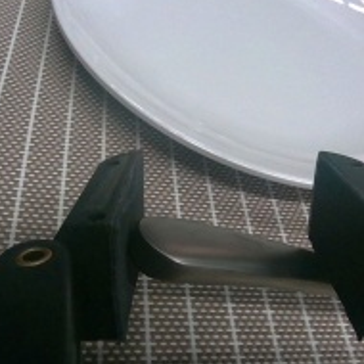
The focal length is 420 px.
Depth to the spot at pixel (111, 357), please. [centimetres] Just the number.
10.9
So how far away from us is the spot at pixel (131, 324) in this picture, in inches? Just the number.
4.5
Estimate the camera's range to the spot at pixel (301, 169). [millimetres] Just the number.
149
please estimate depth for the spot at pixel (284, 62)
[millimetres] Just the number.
215
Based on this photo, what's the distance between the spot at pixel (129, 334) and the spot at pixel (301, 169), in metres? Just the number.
0.082
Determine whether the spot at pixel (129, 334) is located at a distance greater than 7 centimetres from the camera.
yes
